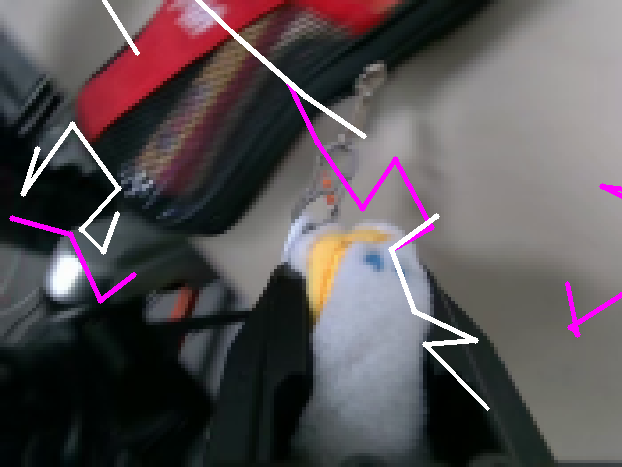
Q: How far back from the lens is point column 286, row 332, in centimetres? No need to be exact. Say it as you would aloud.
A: Seven centimetres
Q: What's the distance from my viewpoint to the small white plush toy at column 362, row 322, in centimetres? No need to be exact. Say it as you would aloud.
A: Six centimetres
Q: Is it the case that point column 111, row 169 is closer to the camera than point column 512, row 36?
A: No
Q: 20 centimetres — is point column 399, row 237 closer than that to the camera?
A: Yes
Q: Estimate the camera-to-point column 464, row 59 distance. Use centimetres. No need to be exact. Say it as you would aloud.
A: Fourteen centimetres
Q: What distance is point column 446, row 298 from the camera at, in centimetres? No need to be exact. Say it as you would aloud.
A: Seven centimetres
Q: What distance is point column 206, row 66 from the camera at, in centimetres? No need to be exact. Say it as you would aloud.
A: Seventeen centimetres
